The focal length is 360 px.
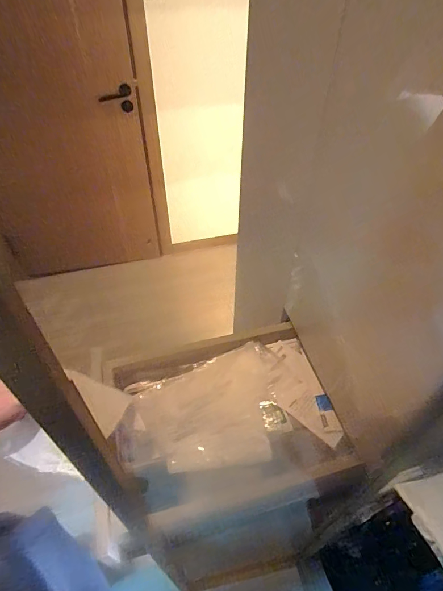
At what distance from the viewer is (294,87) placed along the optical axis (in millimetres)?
842

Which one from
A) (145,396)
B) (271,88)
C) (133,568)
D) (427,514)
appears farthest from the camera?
(133,568)

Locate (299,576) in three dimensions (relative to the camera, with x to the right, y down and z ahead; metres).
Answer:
(0.240, 0.864, 1.113)

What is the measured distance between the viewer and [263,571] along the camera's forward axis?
108.1 cm

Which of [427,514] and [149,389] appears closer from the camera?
[427,514]

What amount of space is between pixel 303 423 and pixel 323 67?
0.790 metres

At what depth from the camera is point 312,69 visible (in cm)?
84.0

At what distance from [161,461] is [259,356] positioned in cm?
28.3

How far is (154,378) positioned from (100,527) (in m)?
0.294

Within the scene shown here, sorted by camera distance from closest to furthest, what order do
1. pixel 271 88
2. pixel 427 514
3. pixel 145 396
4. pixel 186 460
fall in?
pixel 427 514 < pixel 186 460 < pixel 145 396 < pixel 271 88

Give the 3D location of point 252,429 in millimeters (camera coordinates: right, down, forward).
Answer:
(55, 236, 638)

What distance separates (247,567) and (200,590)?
159 mm

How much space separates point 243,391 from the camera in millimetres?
700

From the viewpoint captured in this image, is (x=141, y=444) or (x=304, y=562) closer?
(x=141, y=444)

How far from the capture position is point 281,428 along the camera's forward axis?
657 mm

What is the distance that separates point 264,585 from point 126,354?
0.918m

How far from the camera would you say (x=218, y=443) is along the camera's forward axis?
2.040 ft

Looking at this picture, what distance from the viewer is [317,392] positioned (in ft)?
2.300

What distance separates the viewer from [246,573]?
42.63 inches

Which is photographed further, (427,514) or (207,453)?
(207,453)

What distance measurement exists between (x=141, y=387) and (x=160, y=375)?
4.6 cm

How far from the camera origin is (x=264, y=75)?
2.680 ft

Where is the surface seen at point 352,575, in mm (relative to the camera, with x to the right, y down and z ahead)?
(386, 826, 1066)
